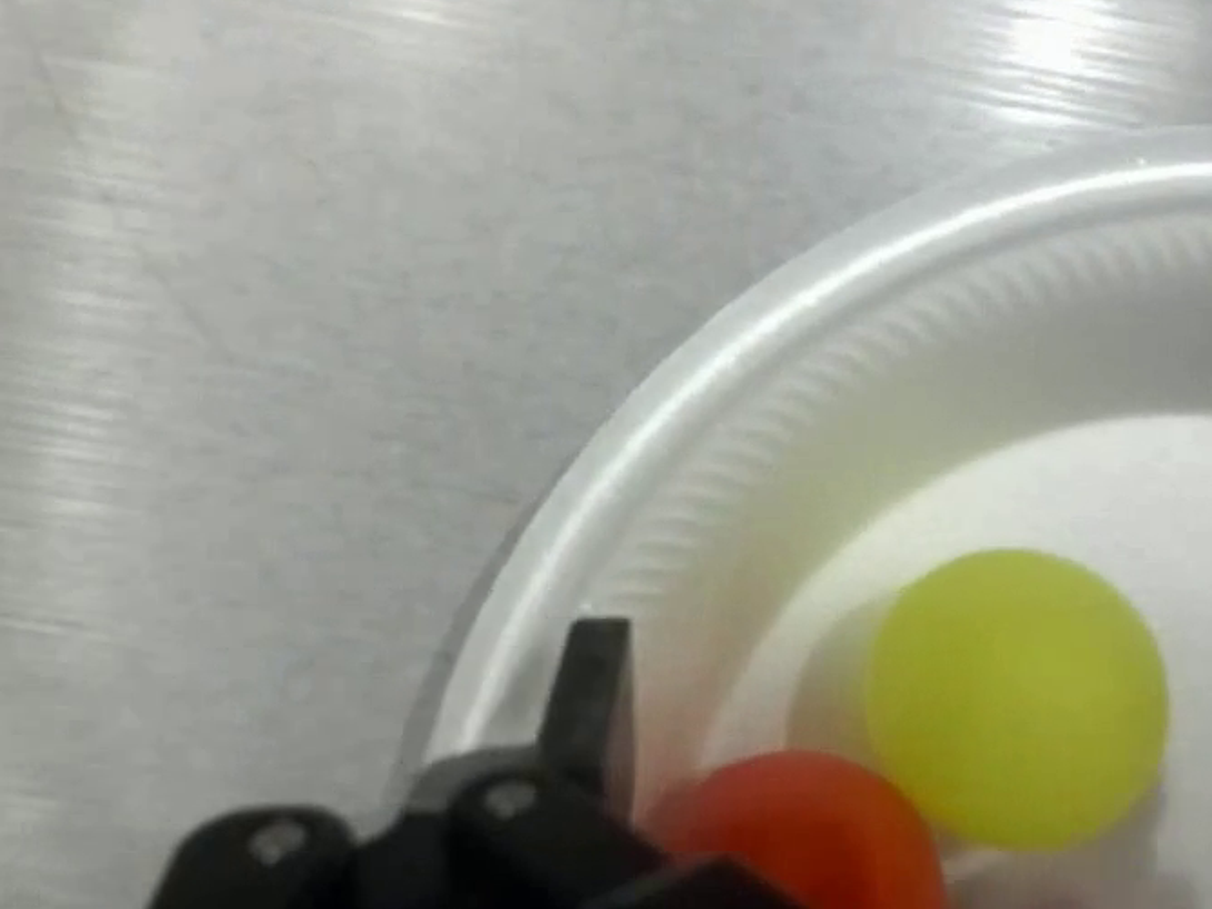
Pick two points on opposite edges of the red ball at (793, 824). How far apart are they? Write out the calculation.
Real span: about 3.4 cm
Opposite edges: (699, 776), (947, 902)
Apparent span = sqrt((947 - 699)^2 + (902 - 776)^2) = 278 px
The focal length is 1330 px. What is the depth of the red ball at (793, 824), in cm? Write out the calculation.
Distance = focal length * real span / apparent span = 1330 * 3.4 / 278 = 16.3 cm
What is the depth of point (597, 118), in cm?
19.5
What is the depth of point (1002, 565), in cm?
17.6
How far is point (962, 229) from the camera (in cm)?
17.5
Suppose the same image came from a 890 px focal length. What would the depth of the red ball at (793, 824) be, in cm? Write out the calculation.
Distance = focal length * real span / apparent span = 890 * 3.4 / 278 = 10.9 cm
